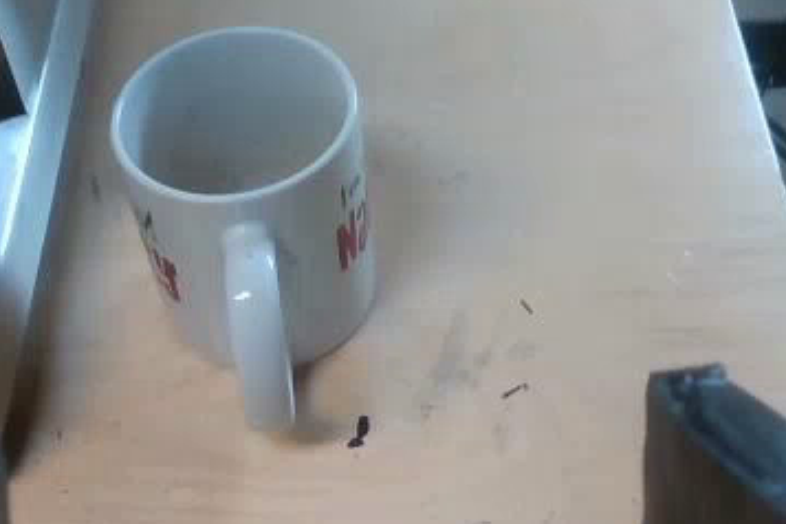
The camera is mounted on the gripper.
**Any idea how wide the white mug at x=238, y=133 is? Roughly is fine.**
About 8 centimeters.

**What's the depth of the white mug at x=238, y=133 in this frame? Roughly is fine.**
About 48 centimeters.

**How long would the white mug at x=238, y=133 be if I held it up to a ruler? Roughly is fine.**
About 12 centimeters.

